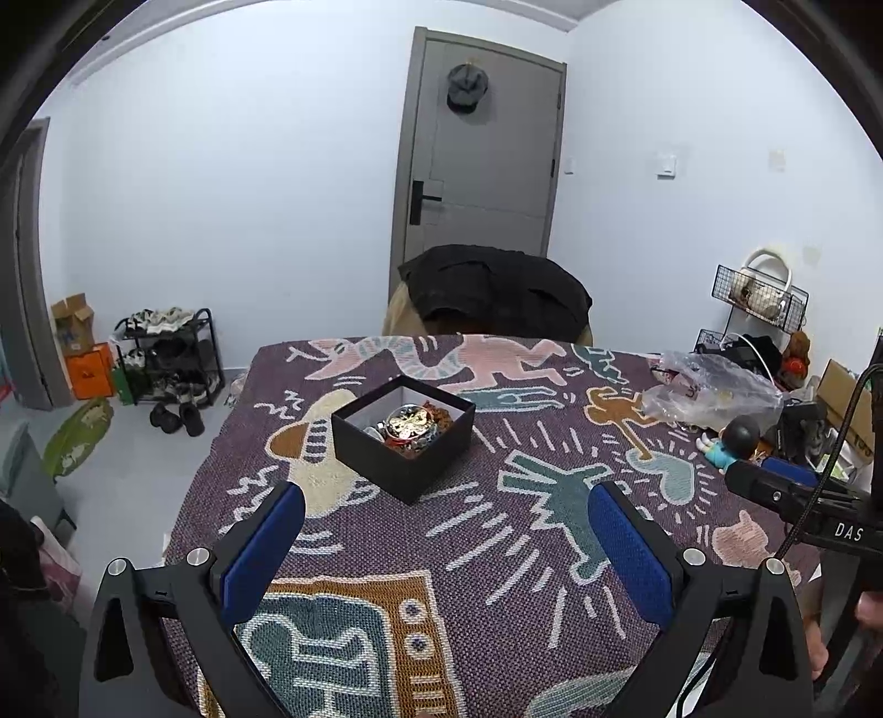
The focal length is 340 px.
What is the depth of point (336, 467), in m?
0.340
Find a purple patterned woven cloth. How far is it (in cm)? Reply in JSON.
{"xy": [479, 599], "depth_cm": 22.5}
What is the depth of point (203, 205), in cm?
124.5
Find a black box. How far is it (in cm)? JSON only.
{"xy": [403, 477], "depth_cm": 29.3}
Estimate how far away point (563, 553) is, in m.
0.266
